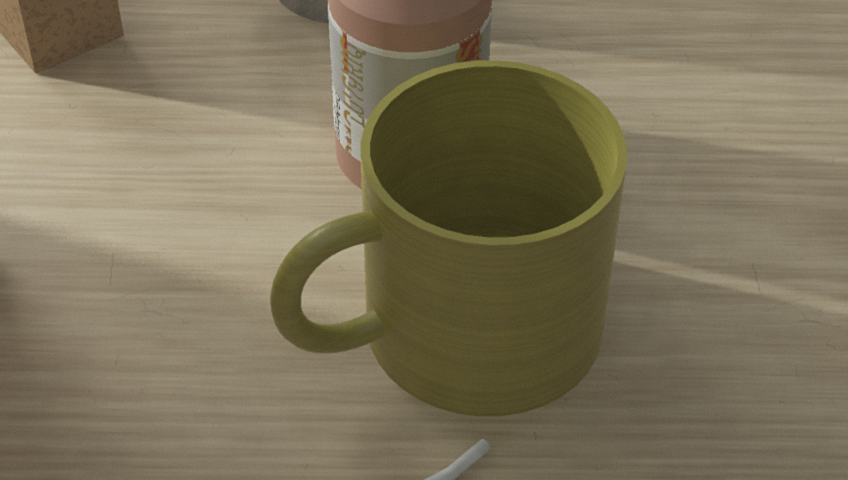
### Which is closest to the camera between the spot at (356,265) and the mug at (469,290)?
mug at (469,290)

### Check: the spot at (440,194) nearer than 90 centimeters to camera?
yes

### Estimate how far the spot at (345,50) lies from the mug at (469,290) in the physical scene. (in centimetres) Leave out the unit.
11.9

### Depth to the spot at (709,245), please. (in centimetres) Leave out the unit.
58.4

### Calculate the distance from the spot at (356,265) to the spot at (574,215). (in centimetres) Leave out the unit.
8.3

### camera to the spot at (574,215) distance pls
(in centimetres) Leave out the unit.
55.3

